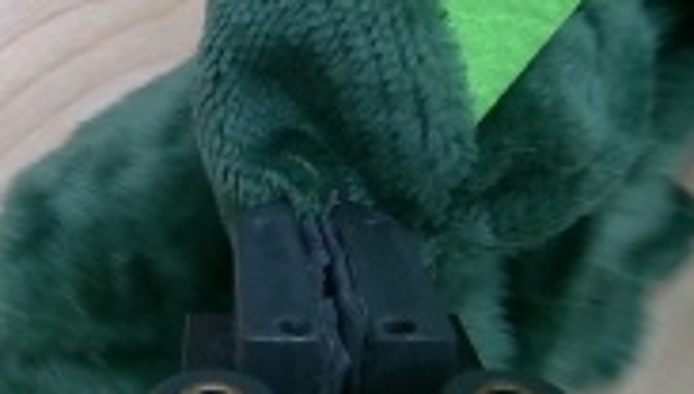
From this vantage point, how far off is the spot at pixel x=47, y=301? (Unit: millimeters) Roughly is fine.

The depth is 124 mm.

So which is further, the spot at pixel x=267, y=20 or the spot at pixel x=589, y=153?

The spot at pixel x=589, y=153 is further.

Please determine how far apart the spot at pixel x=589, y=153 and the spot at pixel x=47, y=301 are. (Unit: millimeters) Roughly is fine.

I'd say 90 mm.

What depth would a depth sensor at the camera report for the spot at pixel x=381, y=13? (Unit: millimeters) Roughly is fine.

I'd estimate 97 mm.

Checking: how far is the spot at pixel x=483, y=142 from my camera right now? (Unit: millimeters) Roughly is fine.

Somewhere near 130 mm.

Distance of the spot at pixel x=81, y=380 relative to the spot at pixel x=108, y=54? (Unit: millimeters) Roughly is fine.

Somewhere around 114 mm.

